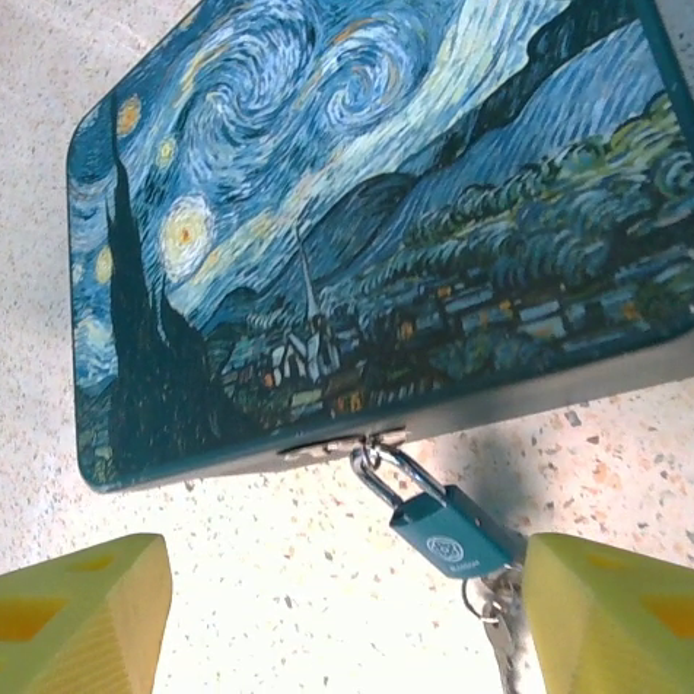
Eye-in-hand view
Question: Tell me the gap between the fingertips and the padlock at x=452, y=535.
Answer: 6.3cm

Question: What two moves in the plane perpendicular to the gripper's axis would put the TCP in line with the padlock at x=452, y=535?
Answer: right: 2.8cm, down: 3.6cm

